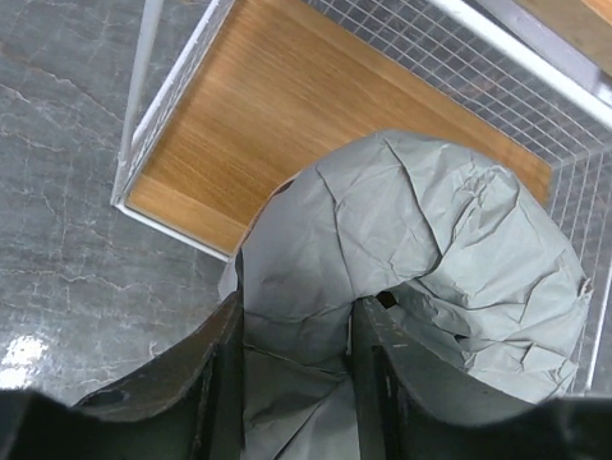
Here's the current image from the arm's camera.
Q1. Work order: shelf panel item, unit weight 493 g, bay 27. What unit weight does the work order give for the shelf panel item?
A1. The work order gives a unit weight of 493 g.

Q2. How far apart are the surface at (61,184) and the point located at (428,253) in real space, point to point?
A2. Close to 23.3 cm.

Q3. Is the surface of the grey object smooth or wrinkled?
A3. Wrinkled and creased

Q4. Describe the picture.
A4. A dark gripper is at a wrinkled grey object with a curved shape, in front of a rack with a wooden board and wire mesh, on a grey marble-look floor.

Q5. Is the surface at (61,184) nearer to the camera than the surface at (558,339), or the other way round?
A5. The surface at (558,339), I think.

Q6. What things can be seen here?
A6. A crumpled grey wrapped object, a dark two-fingered gripper, a wooden shelf board, a pale metal frame with wire mesh, and a grey floor with light veins.

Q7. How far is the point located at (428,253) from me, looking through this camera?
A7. 13.1 cm, roughly.

